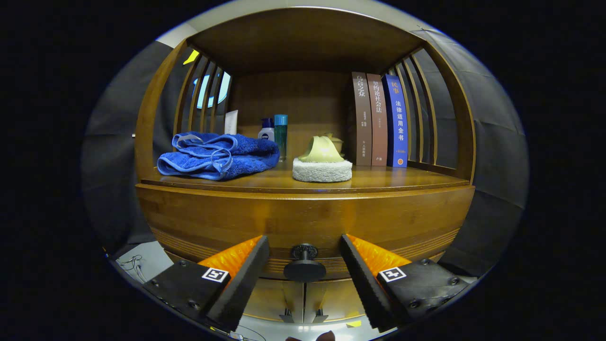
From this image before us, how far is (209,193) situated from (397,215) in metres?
0.192

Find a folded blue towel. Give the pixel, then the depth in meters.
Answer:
(218,155), 0.183 meters

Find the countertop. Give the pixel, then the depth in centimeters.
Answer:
(378, 180), 17.9 centimeters

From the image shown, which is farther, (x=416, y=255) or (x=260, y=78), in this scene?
(x=260, y=78)

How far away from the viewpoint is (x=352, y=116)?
0.335 meters

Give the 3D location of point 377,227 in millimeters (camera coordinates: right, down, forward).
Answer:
(70, 58, 136)

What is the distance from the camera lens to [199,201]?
0.129 meters

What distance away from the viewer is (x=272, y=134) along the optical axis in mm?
405

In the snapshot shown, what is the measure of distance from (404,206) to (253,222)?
15.0 cm

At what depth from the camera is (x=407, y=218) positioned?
0.136m

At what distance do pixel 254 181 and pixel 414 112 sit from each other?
40.7cm

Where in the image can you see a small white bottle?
(266, 130)

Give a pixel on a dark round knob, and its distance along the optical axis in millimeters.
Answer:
(305, 264), 106 millimeters

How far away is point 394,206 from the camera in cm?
13.3

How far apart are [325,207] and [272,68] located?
542 millimetres

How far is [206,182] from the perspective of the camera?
0.155 metres

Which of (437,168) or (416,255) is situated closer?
(416,255)

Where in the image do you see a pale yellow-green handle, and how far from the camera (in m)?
(323, 151), 0.181 m

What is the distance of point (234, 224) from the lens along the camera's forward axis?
133mm

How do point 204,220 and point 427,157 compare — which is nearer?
point 204,220

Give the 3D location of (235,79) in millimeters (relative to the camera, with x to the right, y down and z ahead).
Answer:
(-264, -412, 418)

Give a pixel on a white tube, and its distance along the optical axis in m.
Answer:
[230, 122], 0.385 m

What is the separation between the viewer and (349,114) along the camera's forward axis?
0.382 metres
